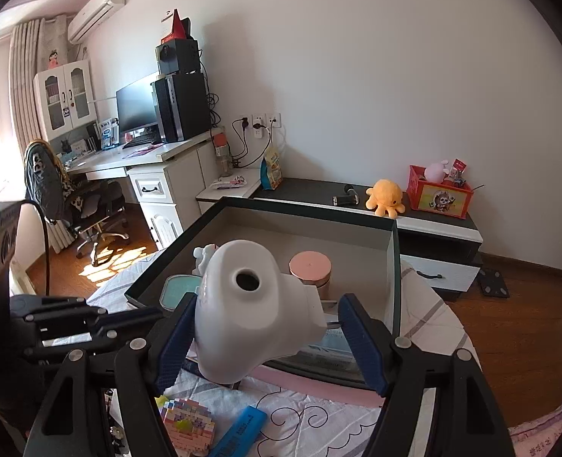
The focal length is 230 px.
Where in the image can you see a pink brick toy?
(189, 433)

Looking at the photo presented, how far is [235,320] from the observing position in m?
0.066

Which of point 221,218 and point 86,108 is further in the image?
point 86,108

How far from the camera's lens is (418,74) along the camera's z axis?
2.758ft

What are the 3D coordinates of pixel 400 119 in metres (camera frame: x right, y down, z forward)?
(0.629, -0.568, 1.012)

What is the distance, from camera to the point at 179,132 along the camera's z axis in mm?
1070

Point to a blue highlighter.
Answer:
(235, 441)

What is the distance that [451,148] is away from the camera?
3.210 ft

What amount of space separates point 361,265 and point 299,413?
0.212 meters

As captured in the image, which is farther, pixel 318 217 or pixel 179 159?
pixel 179 159

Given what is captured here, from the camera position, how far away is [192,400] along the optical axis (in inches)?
6.21

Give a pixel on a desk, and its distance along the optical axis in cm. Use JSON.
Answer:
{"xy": [151, 159], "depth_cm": 95.3}

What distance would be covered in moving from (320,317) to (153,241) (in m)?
1.836

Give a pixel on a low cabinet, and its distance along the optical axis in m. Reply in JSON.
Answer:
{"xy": [440, 220], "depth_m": 0.943}

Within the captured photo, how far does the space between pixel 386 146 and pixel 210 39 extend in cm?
120.4

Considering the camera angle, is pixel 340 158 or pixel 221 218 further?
pixel 340 158

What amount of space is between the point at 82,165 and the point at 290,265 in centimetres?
191.9

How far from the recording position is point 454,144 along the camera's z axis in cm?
95.5

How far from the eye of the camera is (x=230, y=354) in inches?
2.73

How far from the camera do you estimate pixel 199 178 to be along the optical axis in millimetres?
1208

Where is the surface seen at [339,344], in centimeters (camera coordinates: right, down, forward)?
(4.7, 9.0, 16.4)
